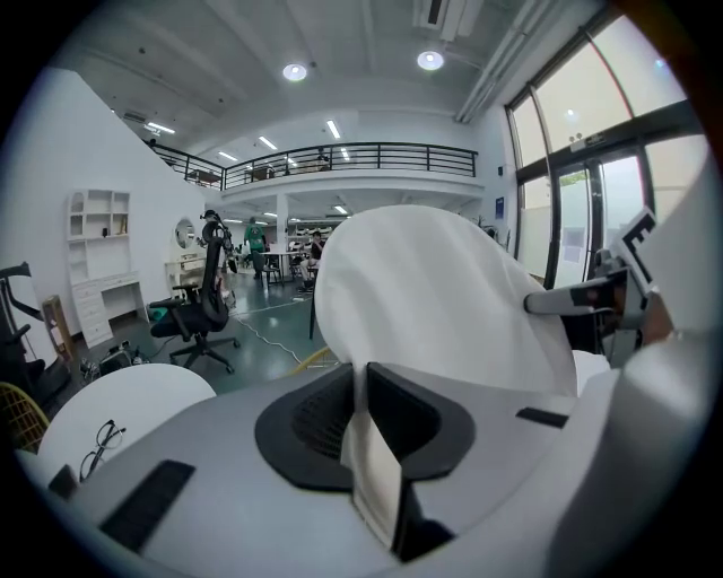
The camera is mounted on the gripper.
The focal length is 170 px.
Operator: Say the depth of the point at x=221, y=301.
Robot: 110 centimetres.
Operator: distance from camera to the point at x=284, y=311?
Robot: 223 centimetres.
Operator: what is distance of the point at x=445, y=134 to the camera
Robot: 335 centimetres.
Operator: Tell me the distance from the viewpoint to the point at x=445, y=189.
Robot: 346 centimetres.
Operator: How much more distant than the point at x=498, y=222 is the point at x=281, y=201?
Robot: 104 centimetres.
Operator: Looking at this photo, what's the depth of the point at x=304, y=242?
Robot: 439 centimetres.
